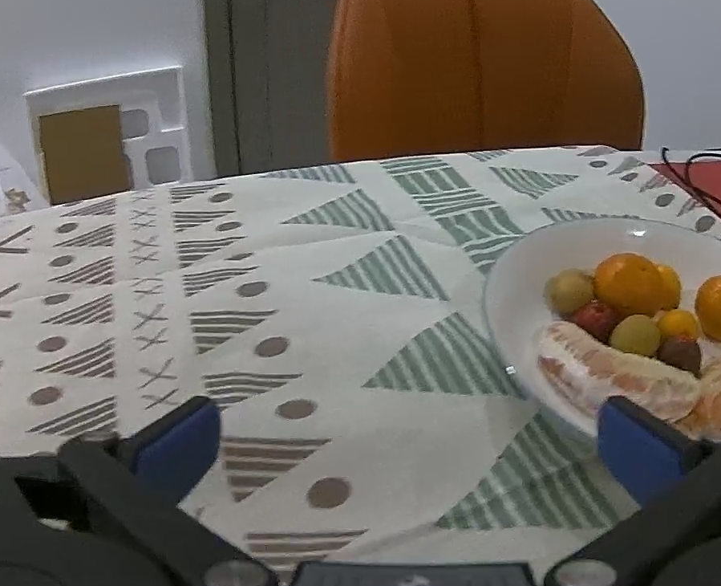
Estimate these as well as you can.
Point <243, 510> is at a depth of 23 cm.
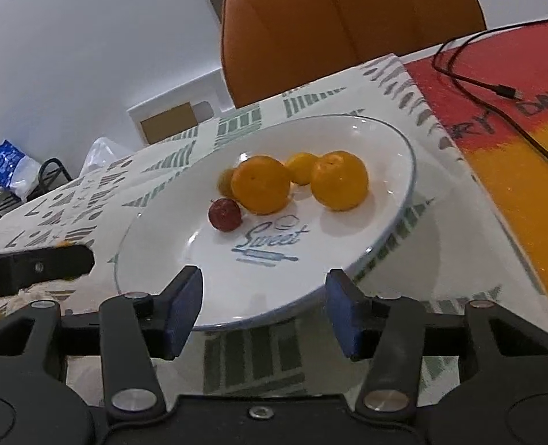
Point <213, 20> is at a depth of 155 cm.
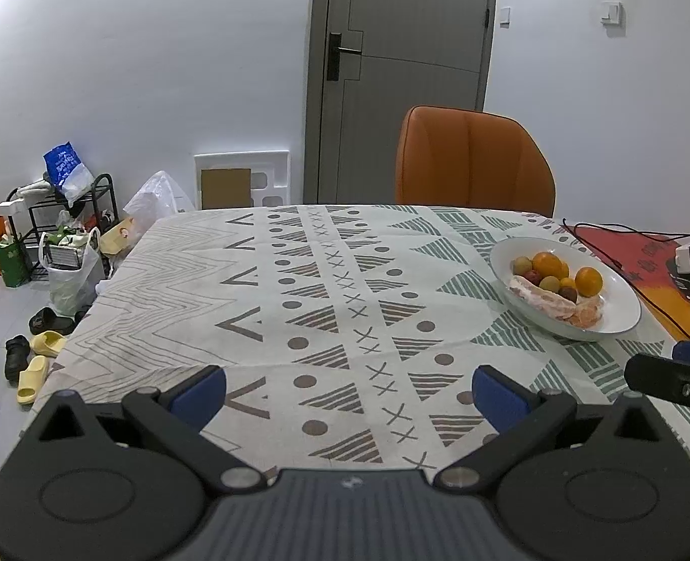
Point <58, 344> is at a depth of 119 cm.
